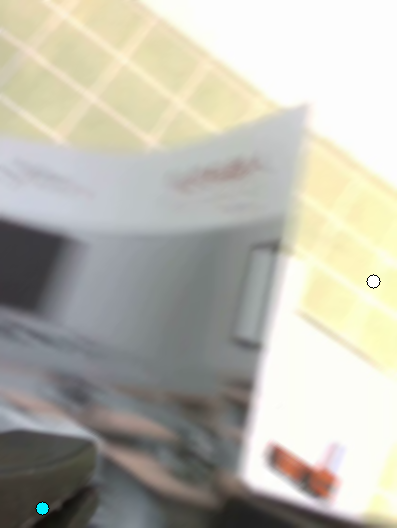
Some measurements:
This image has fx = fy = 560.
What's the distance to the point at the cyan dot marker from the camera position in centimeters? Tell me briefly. About 8.8cm from the camera.
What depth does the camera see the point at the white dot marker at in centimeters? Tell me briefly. Close to 46.5cm.
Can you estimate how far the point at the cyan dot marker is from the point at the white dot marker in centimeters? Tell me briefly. ~41.4cm
